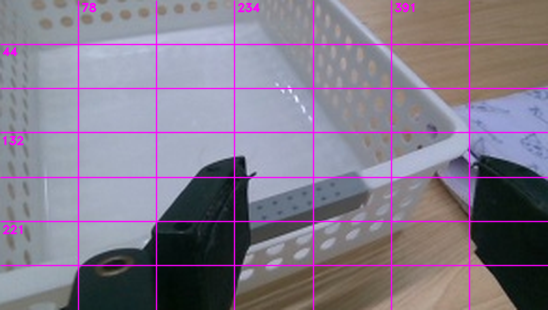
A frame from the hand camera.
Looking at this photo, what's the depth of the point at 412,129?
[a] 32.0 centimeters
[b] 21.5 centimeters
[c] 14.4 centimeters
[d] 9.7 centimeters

[b] 21.5 centimeters

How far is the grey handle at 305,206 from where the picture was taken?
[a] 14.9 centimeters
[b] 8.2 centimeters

[a] 14.9 centimeters

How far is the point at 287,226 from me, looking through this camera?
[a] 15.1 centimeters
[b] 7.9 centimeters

[a] 15.1 centimeters

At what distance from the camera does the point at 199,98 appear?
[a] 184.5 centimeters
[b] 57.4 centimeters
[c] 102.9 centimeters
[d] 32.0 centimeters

[d] 32.0 centimeters

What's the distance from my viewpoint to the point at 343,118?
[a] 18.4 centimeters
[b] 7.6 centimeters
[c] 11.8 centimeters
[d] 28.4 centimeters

[d] 28.4 centimeters

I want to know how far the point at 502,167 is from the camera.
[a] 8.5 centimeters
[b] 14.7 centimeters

[a] 8.5 centimeters

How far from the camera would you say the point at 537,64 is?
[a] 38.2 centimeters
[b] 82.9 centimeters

[a] 38.2 centimeters

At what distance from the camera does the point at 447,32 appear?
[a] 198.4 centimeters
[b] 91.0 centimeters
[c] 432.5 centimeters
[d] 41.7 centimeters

[d] 41.7 centimeters

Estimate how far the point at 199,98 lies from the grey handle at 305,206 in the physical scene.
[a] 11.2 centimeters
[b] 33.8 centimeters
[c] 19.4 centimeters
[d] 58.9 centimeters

[c] 19.4 centimeters

